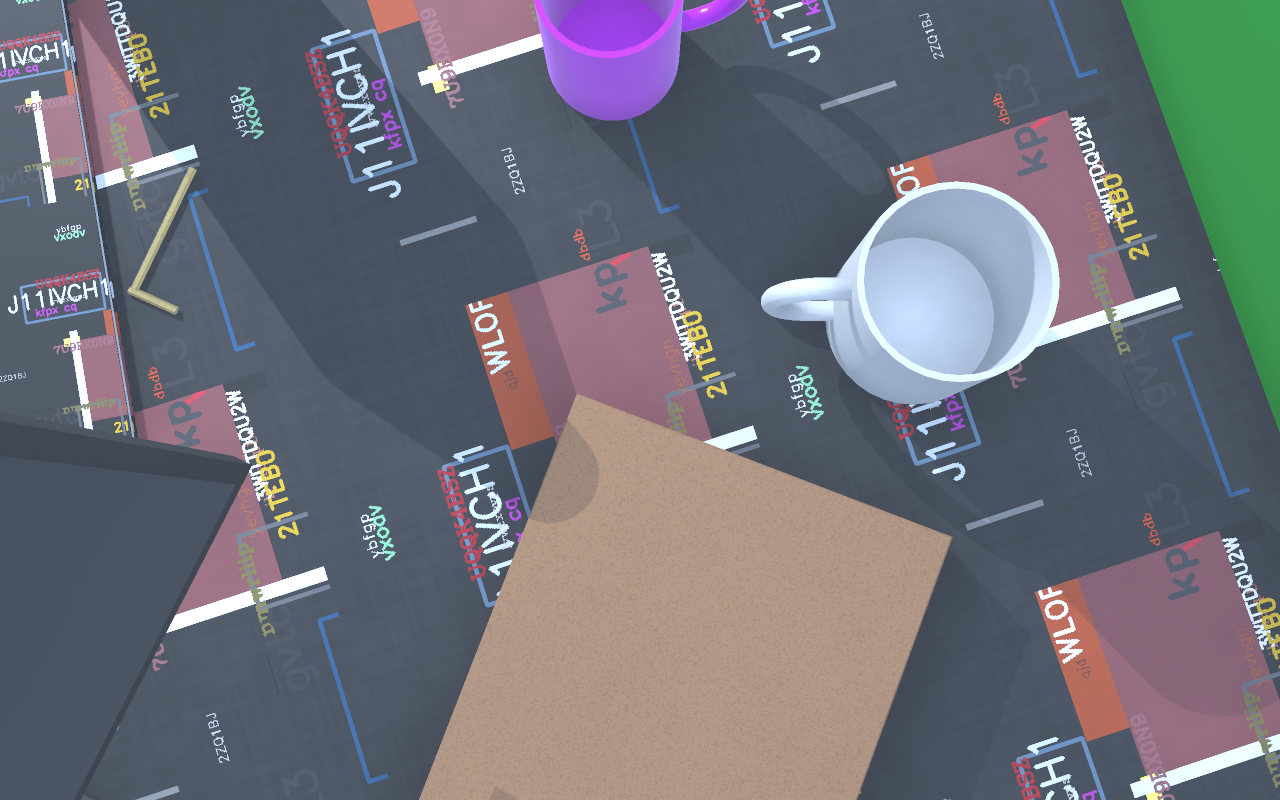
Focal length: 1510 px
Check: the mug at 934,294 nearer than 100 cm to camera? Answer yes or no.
Yes.
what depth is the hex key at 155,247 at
Maybe 75 cm.
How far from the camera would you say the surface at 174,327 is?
Approximately 76 cm.
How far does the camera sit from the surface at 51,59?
Approximately 76 cm.
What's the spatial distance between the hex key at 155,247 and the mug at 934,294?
Looks like 39 cm.
